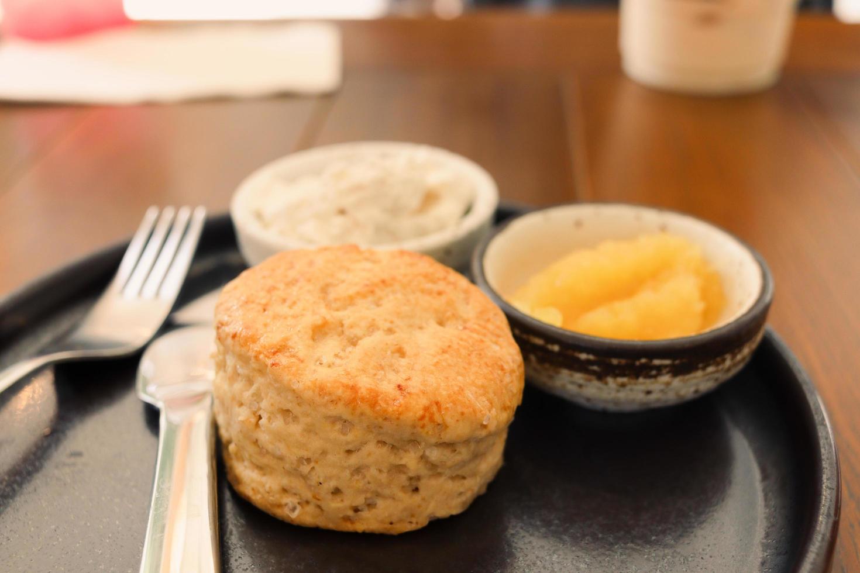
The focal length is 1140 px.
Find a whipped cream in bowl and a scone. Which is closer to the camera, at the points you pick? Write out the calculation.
Whipped cream in bowl: pixel (367, 201), depth ≈ 34.4 cm
Scone: pixel (361, 387), depth ≈ 24.5 cm
Compare the depths: 24.5 < 34.4
Answer: scone
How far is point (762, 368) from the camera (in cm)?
29.5
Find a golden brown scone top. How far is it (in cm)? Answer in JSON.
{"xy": [378, 338], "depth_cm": 26.1}
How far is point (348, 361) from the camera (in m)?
0.253
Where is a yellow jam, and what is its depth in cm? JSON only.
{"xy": [627, 289], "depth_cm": 30.6}
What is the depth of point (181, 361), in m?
0.295
